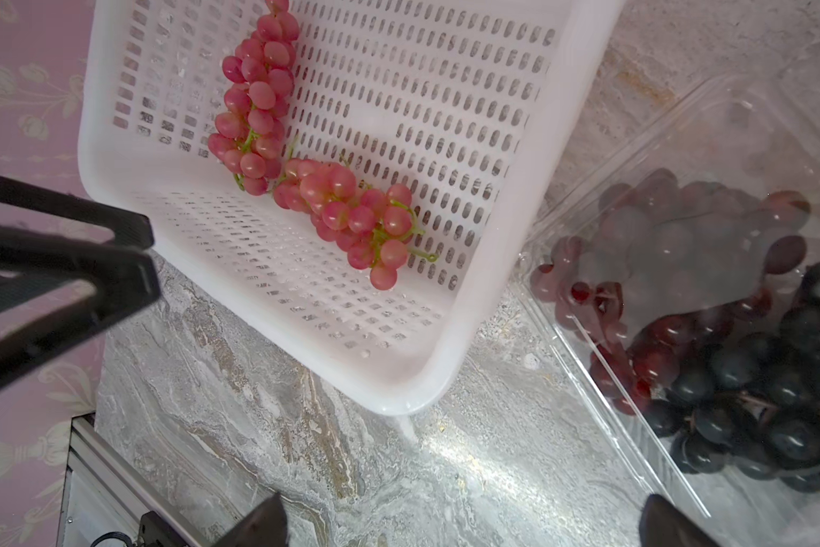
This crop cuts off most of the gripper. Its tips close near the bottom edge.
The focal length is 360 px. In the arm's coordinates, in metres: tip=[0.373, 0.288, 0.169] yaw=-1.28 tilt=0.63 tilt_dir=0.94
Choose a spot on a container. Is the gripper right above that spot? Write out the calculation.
Container: pixel (683, 245)
Spot straight below the gripper: (554, 399)
Error right in the image ≈ 0.064 m
Error up in the image ≈ 0.078 m
Image right, in the arm's axes = (cos(yaw), sin(yaw)) = (cos(-1.28), sin(-1.28)) = (0.287, -0.958)
Image up, in the arm's axes = (-sin(yaw), cos(yaw)) = (0.958, 0.287)
Move = error right × image right + error up × image up = 0.064 × (0.287, -0.958) + 0.078 × (0.958, 0.287) = (0.093, -0.039) m
Goal = tip + move = (0.373, 0.288) + (0.093, -0.039) = (0.466, 0.249) m
Distance to move = √(0.093² + (-0.039)²) = 0.101 m
Lined up (within 0.02 m)? 0.101 ≥ 0.02, so no
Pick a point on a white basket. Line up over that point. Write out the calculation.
White basket: pixel (444, 89)
Spot straight below the gripper: (554, 399)
Error right in the image ≈ -0.074 m
Error up in the image ≈ 0.204 m
Image right, in the arm's axes = (cos(yaw), sin(yaw)) = (cos(-1.28), sin(-1.28)) = (0.287, -0.958)
Image up, in the arm's axes = (-sin(yaw), cos(yaw)) = (0.958, 0.287)
Move = error right × image right + error up × image up = -0.074 × (0.287, -0.958) + 0.204 × (0.958, 0.287) = (0.174, 0.129) m
Goal = tip + move = (0.373, 0.288) + (0.174, 0.129) = (0.547, 0.417) m
Distance to move = √(0.174² + 0.129²) = 0.217 m
Lined up before the move (within 0.02 m)? 0.217 ≥ 0.02, so no
